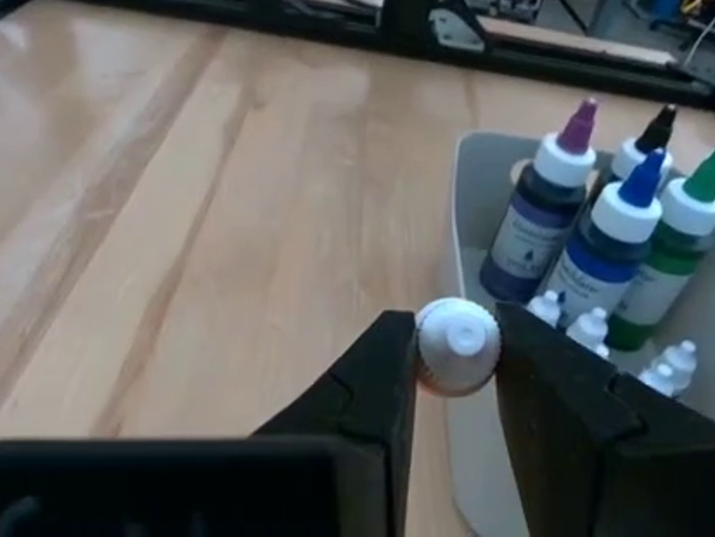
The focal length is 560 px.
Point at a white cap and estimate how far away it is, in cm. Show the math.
Pixel: (454, 342)
Endpoints: (455, 296), (463, 394)
Size in pixels = √((463 - 455)² + (394 - 296)²) = 98 px
Actual size ≈ 1.5 cm
Distance = focal length × actual size / size in pixels = 560 × 1.5 / 98 = 8.6 cm
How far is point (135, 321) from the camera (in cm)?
26.6
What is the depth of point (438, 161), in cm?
43.2
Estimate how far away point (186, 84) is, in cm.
45.2
